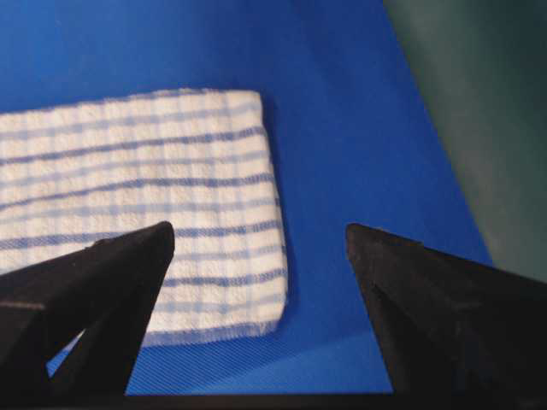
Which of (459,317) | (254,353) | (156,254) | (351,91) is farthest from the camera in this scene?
(351,91)

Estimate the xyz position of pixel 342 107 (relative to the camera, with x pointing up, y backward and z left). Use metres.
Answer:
(0.064, -0.335, -0.044)

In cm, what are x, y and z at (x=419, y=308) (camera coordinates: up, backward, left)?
(-1.8, -10.5, -2.8)

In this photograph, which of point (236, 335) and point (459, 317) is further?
point (236, 335)

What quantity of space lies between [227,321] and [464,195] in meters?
0.158

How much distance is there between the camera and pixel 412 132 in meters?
0.336

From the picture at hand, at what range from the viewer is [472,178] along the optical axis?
12.98 inches

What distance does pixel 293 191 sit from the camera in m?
0.306

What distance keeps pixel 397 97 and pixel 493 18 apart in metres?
0.104

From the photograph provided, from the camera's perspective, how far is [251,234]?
11.36 inches

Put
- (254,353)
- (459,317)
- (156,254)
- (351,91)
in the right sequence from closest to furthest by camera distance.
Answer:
(459,317) → (156,254) → (254,353) → (351,91)

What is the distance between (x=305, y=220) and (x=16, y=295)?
0.727 ft

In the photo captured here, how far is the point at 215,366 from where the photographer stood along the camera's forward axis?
26.4cm

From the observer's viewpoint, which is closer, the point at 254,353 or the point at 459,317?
the point at 459,317

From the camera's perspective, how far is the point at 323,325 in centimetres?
28.0

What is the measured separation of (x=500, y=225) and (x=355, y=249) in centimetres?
20.0

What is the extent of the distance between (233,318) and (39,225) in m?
0.106

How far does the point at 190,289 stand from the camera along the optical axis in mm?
273

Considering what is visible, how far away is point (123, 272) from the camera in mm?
118

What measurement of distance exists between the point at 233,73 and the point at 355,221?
11.4 cm

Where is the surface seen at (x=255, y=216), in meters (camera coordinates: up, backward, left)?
(-0.002, -0.292, 0.008)

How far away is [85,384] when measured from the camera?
0.368ft

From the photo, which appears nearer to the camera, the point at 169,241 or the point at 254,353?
the point at 169,241
